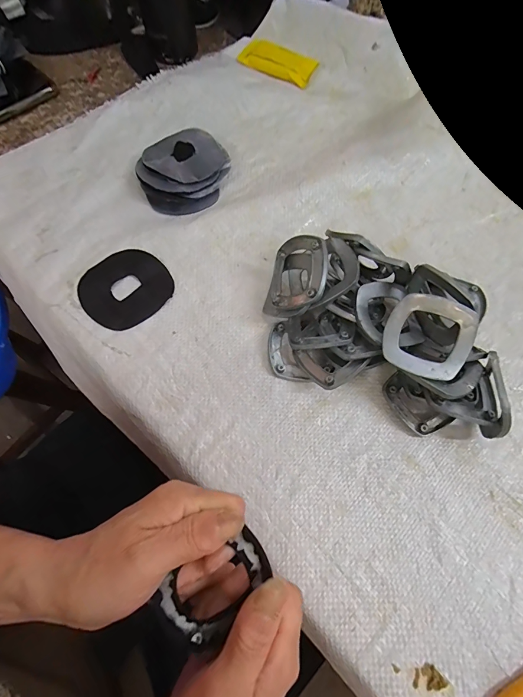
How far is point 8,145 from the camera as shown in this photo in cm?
39.1

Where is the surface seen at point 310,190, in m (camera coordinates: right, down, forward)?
(0.052, -0.169, 0.364)

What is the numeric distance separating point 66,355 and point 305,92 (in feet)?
1.422

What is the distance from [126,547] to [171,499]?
0.104 ft

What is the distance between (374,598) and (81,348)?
306 millimetres

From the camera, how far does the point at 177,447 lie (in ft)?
0.889

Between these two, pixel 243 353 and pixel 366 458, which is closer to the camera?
pixel 366 458

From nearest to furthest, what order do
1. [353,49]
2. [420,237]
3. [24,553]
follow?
[24,553]
[420,237]
[353,49]

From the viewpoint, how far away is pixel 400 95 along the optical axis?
0.432 metres

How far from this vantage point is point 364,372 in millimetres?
298

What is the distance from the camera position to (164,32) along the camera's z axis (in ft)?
1.415

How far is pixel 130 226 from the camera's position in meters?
0.350

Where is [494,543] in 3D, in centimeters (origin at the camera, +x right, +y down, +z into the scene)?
(17.3, 14.5, 25.3)

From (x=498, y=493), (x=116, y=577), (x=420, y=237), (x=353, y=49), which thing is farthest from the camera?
(x=353, y=49)

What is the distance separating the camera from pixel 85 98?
433 millimetres

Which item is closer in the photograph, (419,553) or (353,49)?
(419,553)

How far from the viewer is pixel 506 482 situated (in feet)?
0.873

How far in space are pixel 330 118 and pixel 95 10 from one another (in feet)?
1.271

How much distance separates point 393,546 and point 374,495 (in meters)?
0.036

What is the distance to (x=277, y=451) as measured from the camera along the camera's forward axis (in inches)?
10.72

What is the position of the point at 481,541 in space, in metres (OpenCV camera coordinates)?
(0.163, 0.143, 0.253)

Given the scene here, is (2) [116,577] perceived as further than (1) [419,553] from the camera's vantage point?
No

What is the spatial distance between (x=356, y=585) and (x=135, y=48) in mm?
668
